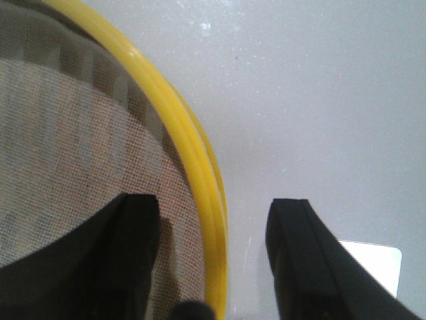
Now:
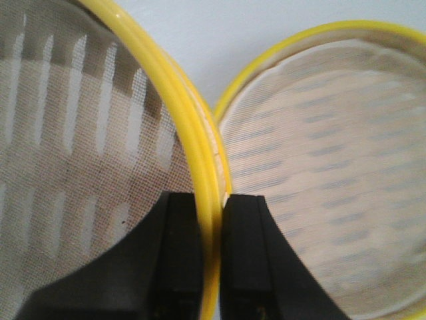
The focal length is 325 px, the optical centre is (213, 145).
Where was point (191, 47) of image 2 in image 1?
out of view
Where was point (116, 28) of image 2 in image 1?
moved
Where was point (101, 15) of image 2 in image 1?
moved
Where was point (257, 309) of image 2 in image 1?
on the gripper
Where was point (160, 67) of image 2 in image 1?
moved
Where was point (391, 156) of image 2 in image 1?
out of view
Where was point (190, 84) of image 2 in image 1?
moved
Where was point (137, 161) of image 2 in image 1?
moved
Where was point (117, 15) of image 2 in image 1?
moved
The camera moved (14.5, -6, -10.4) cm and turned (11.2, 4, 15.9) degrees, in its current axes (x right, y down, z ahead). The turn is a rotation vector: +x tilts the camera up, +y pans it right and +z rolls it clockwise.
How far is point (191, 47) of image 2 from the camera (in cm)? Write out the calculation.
Match in image 1: out of view, so can't triangulate
Estimated depth ≈ 30.3 cm
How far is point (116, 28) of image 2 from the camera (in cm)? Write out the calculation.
Match in image 1: it moved, so can't triangulate
Estimated depth ≈ 10.8 cm
